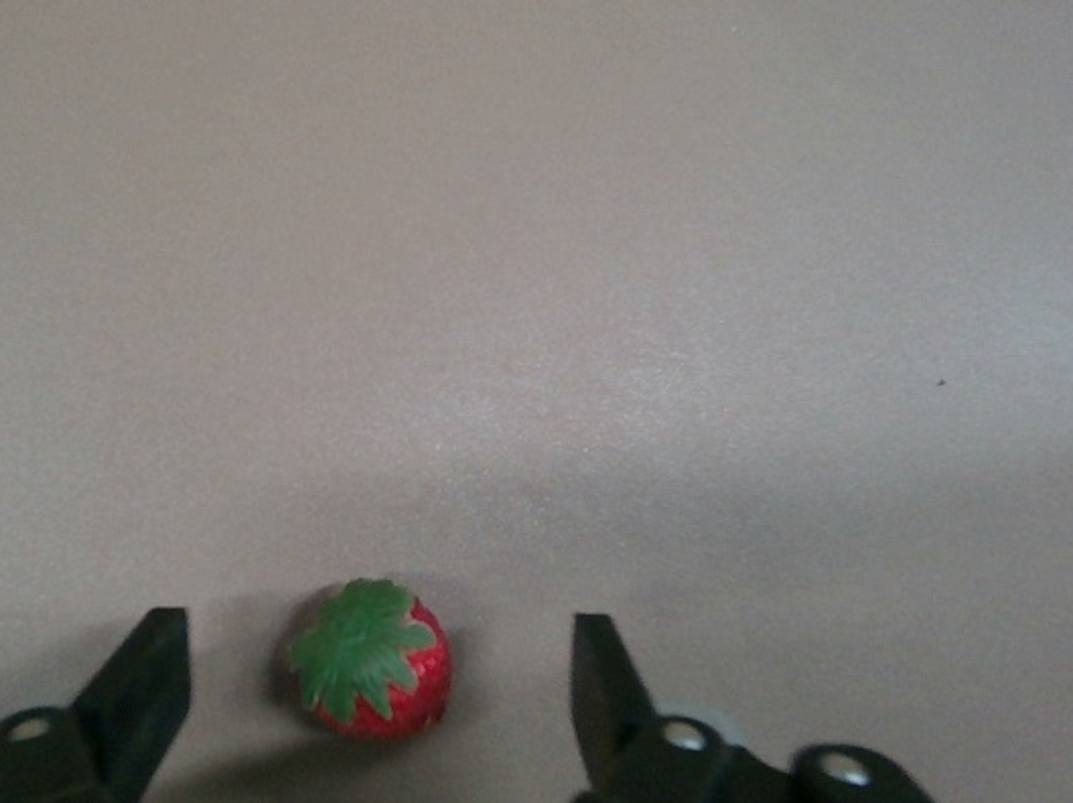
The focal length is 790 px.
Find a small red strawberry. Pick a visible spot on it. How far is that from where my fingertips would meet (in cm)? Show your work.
Where the fingertips would meet: at (381, 668), depth: about 16.4 cm
Small red strawberry: at (372, 666), depth: about 15.0 cm
Ahead = object depth - fingertip depth = 15.0 - 16.4 = -1.4 cm
Right of the fingertips: about -0.1 cm
Down from the fingertips: about -0.6 cm
Total distance = sqrt(ahead^2 + right^2 + down^2) = sqrt((-1.4)^2 + (-0.1)^2 + (-0.6)^2) = 1.5 cm
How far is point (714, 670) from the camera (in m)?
0.194
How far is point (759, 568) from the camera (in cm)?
20.3
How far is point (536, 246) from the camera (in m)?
0.208
